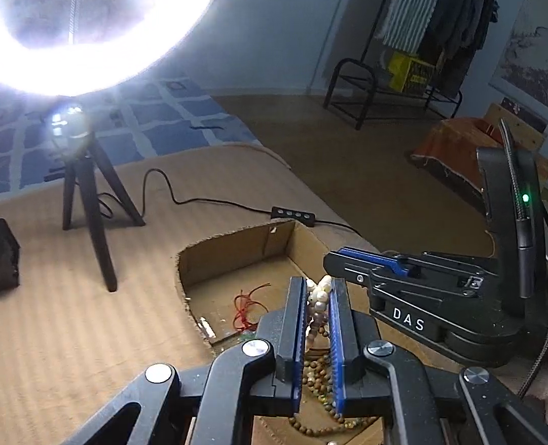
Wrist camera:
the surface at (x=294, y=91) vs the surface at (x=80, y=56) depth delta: 181 cm
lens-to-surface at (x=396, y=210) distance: 120 cm
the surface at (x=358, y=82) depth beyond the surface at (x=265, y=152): 113 cm
